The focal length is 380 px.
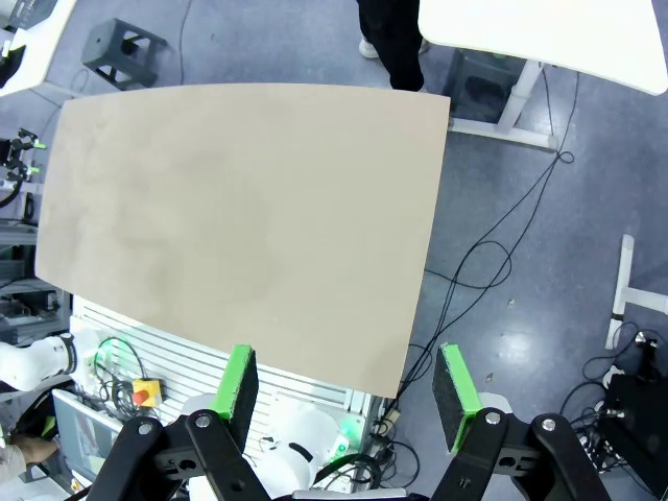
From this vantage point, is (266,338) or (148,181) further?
(148,181)

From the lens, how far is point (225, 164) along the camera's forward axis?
2.589ft

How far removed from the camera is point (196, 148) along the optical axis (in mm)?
810

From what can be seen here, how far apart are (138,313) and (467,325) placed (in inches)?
48.71

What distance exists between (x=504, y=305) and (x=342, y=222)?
1.04 meters

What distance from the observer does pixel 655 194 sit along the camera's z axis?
125.5 cm

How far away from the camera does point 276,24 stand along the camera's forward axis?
171.4 centimetres

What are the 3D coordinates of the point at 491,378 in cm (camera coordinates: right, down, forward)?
(66.6, 51.0, 147.8)

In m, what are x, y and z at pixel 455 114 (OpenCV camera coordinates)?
(0.510, -0.619, 1.477)

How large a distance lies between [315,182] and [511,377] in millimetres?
1257

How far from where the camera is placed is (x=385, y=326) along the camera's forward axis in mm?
706

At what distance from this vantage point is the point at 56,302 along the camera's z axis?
78.99 inches

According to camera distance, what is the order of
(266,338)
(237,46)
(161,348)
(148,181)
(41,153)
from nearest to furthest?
(266,338) < (148,181) < (161,348) < (237,46) < (41,153)

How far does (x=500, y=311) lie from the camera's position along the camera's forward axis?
1467 mm

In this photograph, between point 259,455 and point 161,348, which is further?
point 161,348

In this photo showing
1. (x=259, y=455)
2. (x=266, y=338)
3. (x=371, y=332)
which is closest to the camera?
(x=371, y=332)

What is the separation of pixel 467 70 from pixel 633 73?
674 mm

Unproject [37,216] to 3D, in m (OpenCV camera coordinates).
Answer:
(-2.251, -0.324, 2.199)

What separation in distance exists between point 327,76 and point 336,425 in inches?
58.67

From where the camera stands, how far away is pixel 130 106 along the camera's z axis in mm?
869

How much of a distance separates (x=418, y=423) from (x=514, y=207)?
1023mm

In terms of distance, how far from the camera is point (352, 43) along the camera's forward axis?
1611mm

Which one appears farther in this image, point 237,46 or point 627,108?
point 237,46
